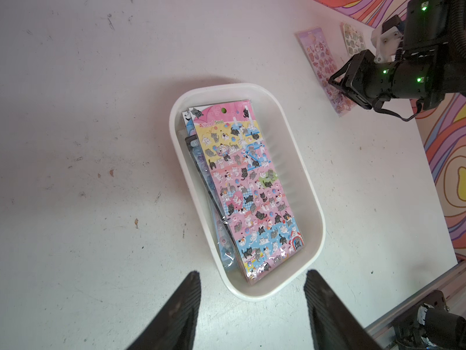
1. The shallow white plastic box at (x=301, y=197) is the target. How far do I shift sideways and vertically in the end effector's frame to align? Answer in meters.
right 0.076 / down 0.076
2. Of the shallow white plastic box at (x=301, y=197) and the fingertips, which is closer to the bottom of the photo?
the fingertips
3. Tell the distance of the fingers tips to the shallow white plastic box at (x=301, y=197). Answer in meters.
0.213
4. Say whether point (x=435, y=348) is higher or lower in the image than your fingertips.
lower
